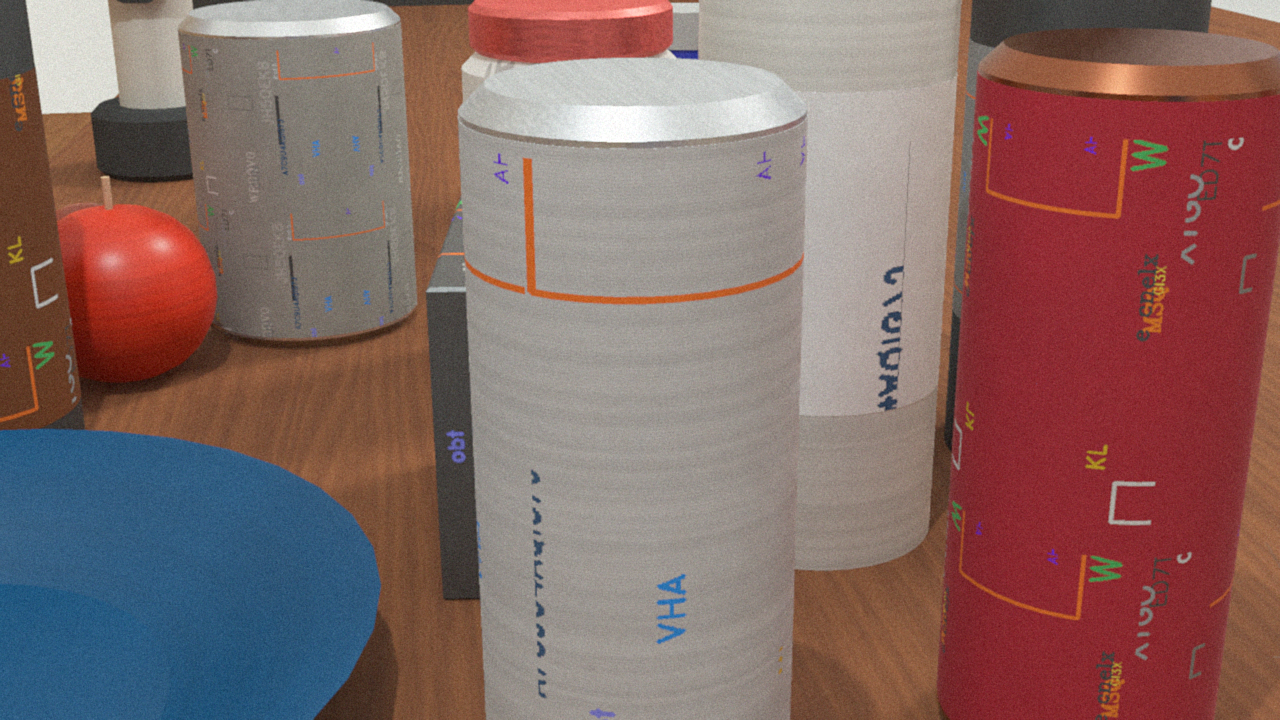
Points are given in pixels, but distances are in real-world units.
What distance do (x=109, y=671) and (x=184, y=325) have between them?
18.0 cm

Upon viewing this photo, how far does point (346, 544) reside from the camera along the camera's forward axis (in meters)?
0.331

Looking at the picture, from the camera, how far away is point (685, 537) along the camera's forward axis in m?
0.230

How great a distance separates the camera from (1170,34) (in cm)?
27.6

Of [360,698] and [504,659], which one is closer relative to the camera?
[504,659]

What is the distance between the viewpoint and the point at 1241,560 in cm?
37.3

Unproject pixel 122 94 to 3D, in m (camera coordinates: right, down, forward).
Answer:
(-0.259, -0.133, 0.768)

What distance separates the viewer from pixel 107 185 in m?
0.481

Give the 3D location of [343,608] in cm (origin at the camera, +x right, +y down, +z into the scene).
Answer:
(-5.9, 5.0, 30.8)

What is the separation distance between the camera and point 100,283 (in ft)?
1.523

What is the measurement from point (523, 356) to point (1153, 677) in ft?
0.436

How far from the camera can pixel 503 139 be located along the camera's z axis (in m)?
0.216

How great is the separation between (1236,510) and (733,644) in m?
0.099

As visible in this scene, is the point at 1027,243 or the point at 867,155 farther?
the point at 867,155

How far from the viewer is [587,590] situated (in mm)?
233

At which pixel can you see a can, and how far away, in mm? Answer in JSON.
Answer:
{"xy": [1107, 371], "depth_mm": 256}

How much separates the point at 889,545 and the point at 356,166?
0.769 ft

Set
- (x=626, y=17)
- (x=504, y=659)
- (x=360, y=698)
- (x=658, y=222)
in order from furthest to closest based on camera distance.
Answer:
(x=626, y=17) > (x=360, y=698) > (x=504, y=659) > (x=658, y=222)
